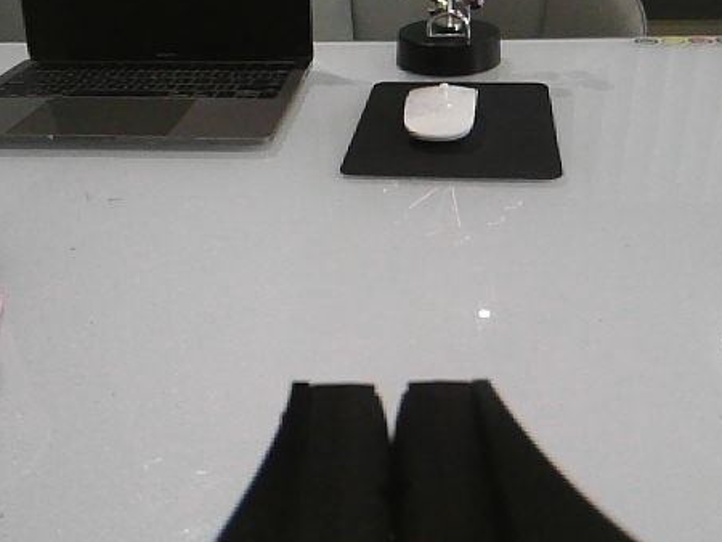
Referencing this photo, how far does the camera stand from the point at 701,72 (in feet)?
2.43

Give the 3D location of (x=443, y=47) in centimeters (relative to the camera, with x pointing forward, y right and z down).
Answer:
(75.2, 8.0, -21.6)

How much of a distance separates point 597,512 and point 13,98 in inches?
29.59

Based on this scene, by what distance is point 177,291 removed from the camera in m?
0.46

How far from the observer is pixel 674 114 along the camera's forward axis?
2.160ft

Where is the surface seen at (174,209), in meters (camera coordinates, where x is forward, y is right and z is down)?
(0.548, -0.129, -0.043)

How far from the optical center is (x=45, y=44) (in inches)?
32.44

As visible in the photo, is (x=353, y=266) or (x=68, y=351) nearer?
(x=68, y=351)

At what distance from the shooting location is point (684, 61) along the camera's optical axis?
2.530ft

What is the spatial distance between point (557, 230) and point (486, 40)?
332mm

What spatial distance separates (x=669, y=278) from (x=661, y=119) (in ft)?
0.82

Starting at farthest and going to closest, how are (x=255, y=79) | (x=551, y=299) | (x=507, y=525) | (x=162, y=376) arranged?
(x=255, y=79)
(x=551, y=299)
(x=162, y=376)
(x=507, y=525)

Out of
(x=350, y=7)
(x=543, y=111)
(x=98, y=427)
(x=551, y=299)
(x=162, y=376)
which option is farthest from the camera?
(x=350, y=7)

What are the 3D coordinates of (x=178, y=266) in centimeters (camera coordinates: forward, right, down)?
(48.3, -11.1, -0.3)

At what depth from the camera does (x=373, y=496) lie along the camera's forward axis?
0.304 ft

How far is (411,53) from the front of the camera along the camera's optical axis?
2.537ft

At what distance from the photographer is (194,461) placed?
347 mm

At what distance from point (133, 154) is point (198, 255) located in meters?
0.18

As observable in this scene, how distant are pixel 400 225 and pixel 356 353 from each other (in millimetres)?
135

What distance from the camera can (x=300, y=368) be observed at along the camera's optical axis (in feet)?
1.30

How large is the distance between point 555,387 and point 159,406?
0.611ft

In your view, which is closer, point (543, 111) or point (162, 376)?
point (162, 376)
